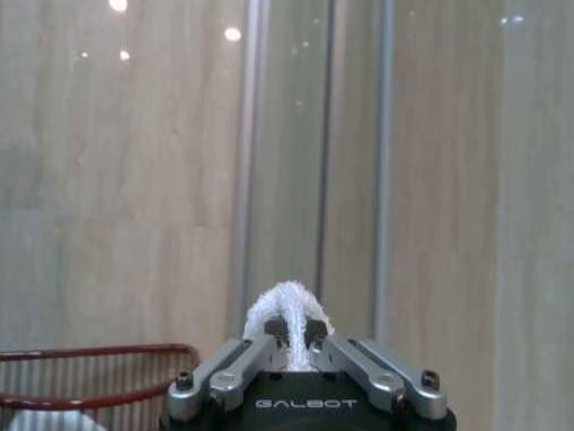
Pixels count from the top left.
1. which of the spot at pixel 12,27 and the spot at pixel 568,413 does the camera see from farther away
spot at pixel 568,413
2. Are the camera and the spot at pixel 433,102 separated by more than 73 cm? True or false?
true
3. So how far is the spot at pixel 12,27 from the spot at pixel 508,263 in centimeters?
134.4
